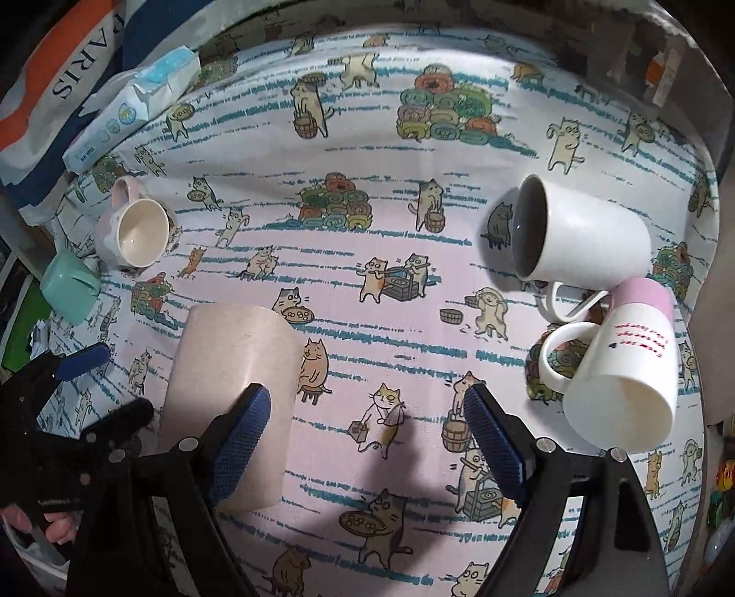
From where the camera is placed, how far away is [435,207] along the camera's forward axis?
0.764 ft

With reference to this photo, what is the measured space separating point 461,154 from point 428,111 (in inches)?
1.72

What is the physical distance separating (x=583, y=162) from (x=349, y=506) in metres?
0.300

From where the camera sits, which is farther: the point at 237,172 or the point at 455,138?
the point at 237,172

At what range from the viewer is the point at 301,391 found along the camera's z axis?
0.178m

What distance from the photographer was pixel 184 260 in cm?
26.2

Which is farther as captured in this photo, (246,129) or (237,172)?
(237,172)

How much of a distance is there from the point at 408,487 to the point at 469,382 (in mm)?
75

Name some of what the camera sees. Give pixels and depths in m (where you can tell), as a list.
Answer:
- white mug (579,234): 0.143 m
- cup (234,391)
- pink-based mug (625,368)

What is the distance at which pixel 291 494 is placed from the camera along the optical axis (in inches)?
5.56

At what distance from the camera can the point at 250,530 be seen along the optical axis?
0.127m

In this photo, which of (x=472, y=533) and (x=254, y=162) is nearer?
(x=472, y=533)

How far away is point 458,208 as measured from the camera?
0.228 m

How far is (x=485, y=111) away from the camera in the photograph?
148 millimetres

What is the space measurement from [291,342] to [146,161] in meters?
0.268

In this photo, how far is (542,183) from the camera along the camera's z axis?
0.512 ft

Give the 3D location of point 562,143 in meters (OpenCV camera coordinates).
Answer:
(0.149, -0.128, 0.149)

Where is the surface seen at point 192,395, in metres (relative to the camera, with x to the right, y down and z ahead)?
(-0.084, 0.041, 0.112)
